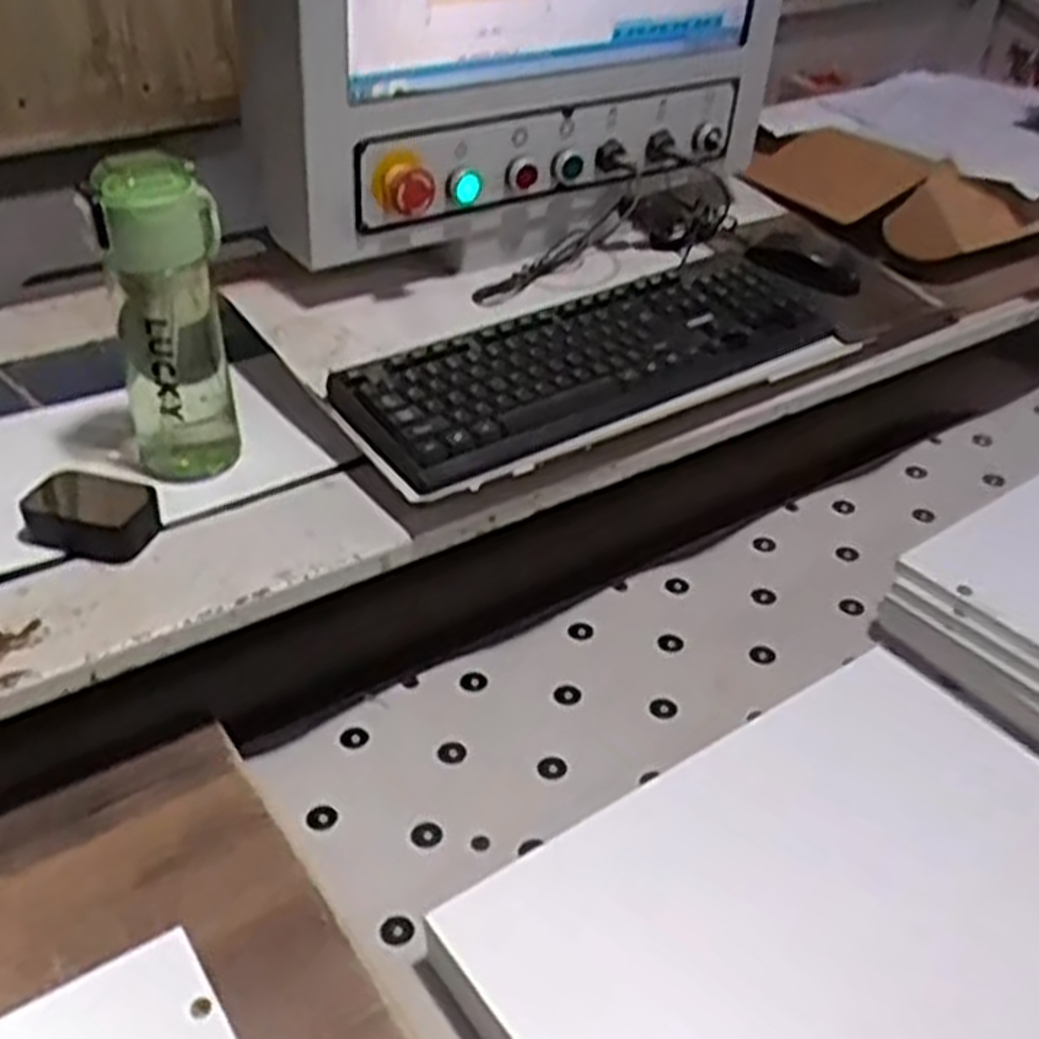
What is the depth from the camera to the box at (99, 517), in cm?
75.3
